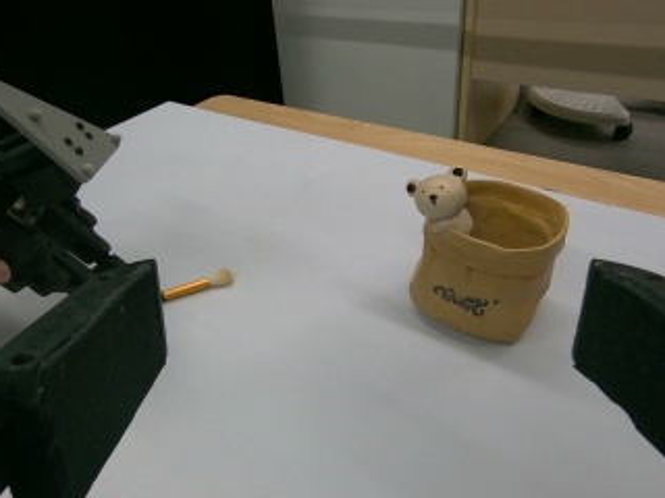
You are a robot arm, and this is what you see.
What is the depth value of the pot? 238 mm
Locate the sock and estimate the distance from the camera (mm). No sock visible
